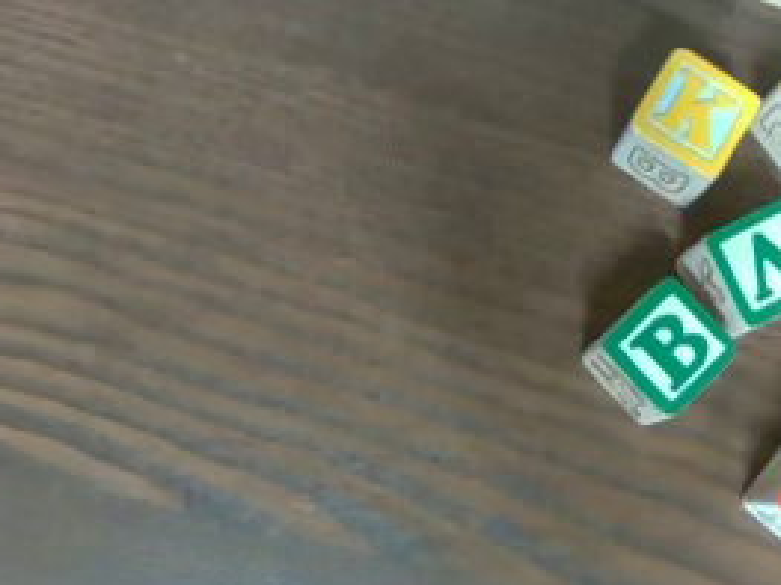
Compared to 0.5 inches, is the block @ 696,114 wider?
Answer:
yes
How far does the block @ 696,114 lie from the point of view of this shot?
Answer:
That's 11.1 inches.
